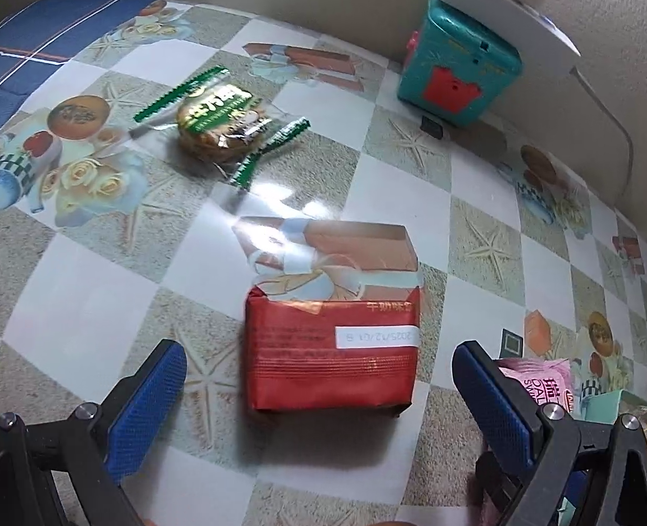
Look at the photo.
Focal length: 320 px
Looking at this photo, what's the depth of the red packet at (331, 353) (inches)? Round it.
About 4 inches
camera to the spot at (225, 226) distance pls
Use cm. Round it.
About 15 centimeters
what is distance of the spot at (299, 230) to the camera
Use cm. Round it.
About 16 centimeters
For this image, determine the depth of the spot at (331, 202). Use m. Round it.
About 0.17 meters
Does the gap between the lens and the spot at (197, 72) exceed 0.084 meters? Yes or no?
Yes
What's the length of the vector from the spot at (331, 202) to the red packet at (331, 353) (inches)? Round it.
About 3 inches
